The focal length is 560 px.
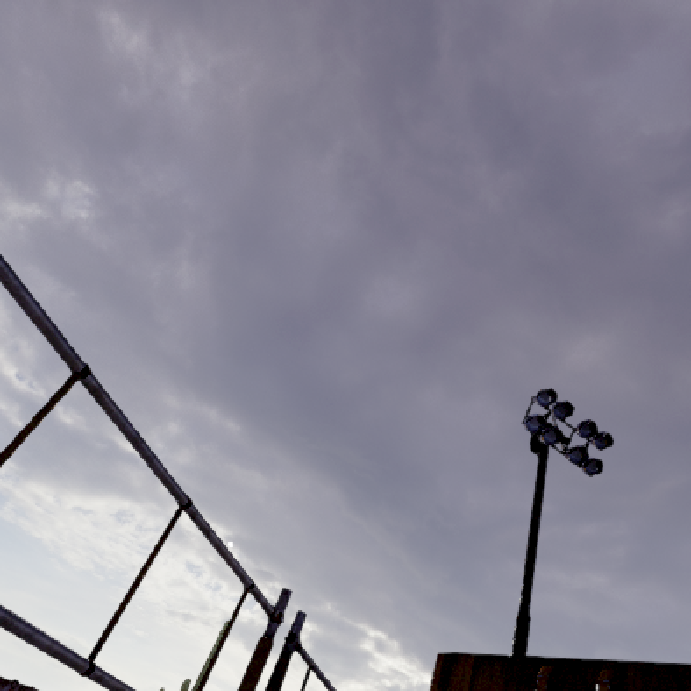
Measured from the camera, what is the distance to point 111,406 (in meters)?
1.54

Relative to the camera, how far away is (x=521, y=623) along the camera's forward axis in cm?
1226

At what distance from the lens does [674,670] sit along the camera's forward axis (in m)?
2.44

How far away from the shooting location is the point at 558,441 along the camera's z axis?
1483 centimetres

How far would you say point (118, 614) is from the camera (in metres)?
1.63

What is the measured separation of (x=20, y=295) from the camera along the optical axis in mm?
1292

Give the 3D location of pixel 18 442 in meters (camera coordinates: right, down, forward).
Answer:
(-0.71, 0.22, 1.32)

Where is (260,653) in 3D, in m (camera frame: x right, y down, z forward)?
(-0.34, 1.31, 2.38)

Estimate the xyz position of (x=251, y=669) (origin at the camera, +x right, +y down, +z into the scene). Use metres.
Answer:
(-0.37, 1.35, 2.34)

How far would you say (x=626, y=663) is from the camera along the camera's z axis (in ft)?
8.55

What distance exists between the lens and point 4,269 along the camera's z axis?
125 centimetres

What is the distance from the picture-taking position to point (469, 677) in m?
3.15
